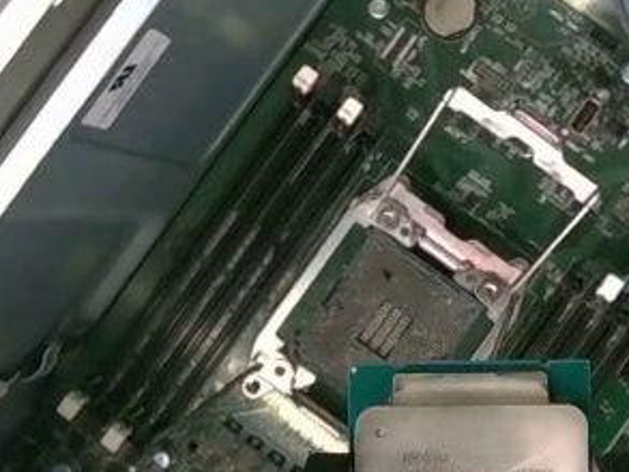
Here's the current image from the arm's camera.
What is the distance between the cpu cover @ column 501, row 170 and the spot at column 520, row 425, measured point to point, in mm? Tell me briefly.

177 millimetres or so.

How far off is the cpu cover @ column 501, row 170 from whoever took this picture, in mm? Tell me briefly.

About 320 millimetres.

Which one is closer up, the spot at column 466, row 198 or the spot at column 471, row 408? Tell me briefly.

The spot at column 471, row 408, I think.

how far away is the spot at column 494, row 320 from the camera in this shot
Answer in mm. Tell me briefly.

Maybe 320 millimetres.

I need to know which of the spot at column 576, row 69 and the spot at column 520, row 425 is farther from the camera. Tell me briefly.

The spot at column 576, row 69.

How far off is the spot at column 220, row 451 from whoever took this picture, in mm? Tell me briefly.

It's roughly 333 millimetres from the lens.

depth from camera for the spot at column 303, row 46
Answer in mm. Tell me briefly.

331 millimetres.

